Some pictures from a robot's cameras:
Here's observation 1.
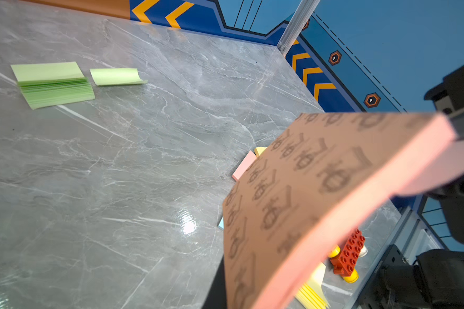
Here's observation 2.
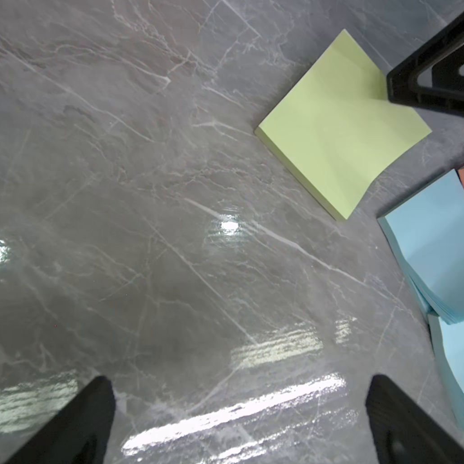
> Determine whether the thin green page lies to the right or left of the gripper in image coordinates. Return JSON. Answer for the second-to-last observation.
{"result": "left"}
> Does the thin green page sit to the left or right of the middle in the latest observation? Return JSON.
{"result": "right"}
